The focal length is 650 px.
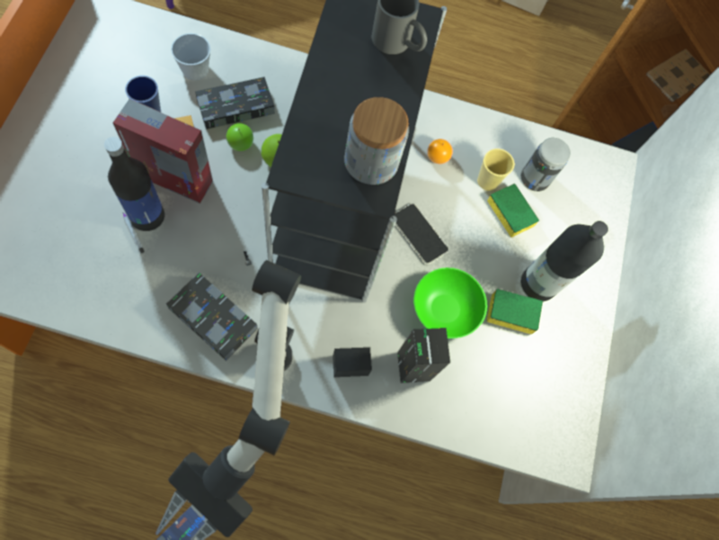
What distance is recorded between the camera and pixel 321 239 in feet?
4.255

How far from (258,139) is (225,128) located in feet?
0.272

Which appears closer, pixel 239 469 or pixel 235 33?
pixel 239 469

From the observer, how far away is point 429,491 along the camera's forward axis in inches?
73.93

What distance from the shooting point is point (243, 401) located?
6.275 ft

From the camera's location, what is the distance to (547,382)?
1.396 metres

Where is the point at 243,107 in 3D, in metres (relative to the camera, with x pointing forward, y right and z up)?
(1.513, -0.272, 0.379)

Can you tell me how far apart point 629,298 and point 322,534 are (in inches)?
41.15

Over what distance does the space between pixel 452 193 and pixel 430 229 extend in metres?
0.116

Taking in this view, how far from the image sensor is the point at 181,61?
1.563m

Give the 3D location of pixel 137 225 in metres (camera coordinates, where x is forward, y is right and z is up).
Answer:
(1.395, -0.477, 0.096)

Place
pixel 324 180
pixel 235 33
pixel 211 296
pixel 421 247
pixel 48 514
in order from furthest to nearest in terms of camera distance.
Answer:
pixel 48 514, pixel 235 33, pixel 421 247, pixel 211 296, pixel 324 180

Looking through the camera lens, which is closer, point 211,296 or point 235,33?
point 211,296

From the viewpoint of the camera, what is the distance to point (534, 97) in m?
2.401

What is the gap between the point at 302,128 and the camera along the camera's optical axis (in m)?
1.061

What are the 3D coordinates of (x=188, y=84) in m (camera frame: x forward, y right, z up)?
(1.563, -0.413, 0.448)

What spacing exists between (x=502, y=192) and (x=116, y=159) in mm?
844

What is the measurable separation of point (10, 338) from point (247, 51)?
3.360ft

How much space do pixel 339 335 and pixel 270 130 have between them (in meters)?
0.522

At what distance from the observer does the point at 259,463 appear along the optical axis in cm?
185.7

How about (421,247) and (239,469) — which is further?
(421,247)

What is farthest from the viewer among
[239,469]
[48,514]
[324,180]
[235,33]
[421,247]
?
[48,514]

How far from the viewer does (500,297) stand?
55.62 inches
